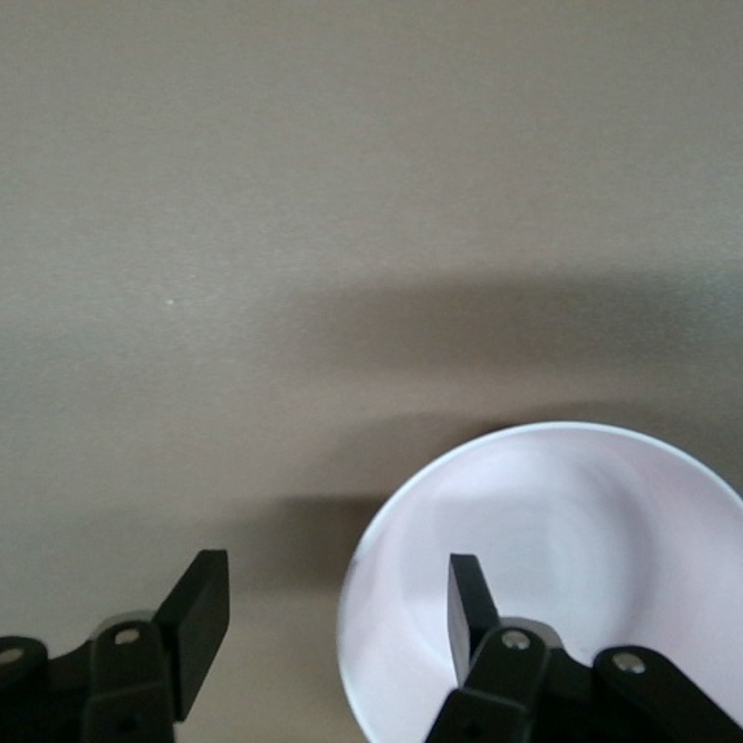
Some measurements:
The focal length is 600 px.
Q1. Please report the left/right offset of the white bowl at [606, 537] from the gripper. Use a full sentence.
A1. The lateral offset of the white bowl at [606, 537] from the gripper fingertips is 85mm right.

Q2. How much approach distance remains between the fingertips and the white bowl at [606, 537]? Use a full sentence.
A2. Along the tool axis, the white bowl at [606, 537] sits beyond the tool tip by 31mm.

